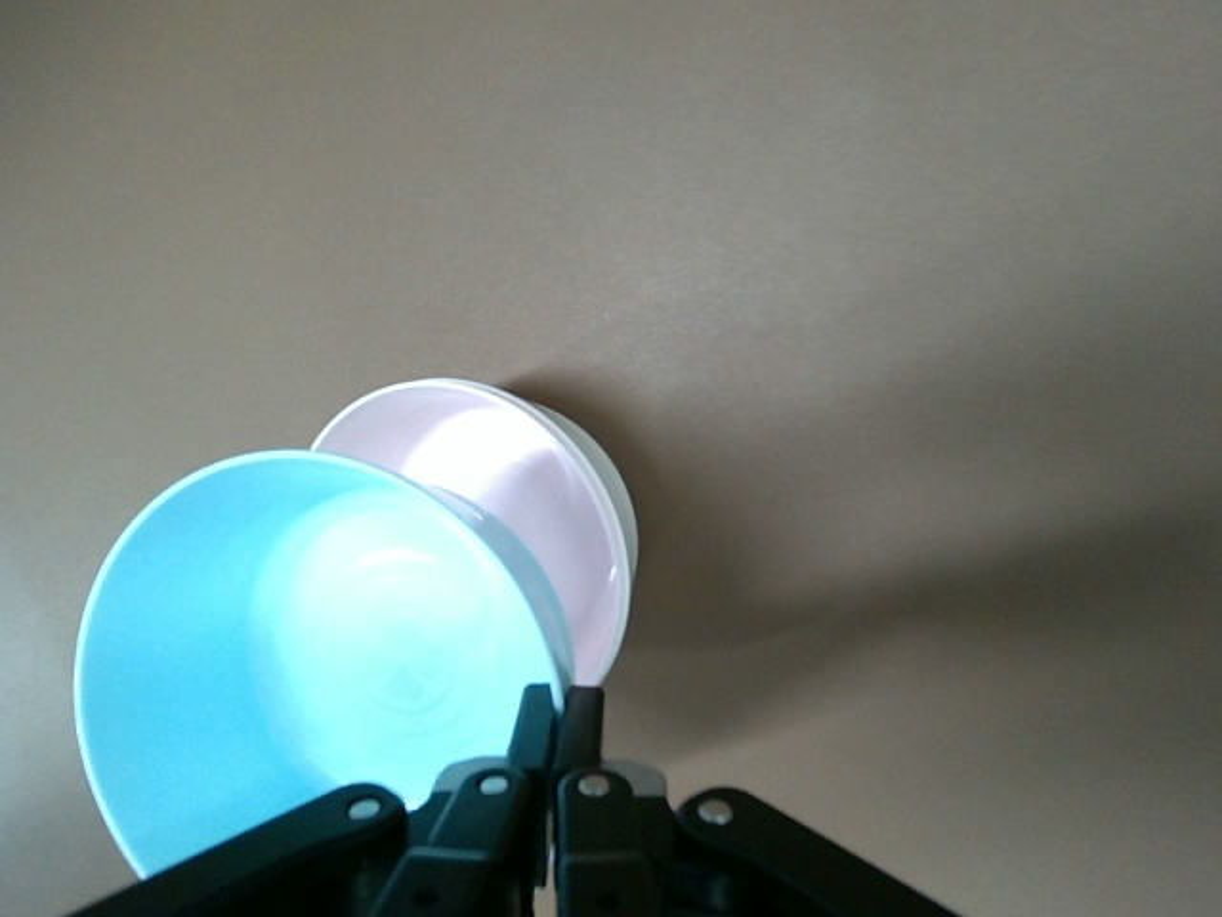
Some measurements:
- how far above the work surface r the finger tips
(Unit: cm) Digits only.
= 10.8
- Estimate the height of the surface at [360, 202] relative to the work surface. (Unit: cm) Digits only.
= 0.0
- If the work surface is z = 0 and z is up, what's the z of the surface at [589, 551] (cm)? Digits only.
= 1.9
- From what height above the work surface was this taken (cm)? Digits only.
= 24.7
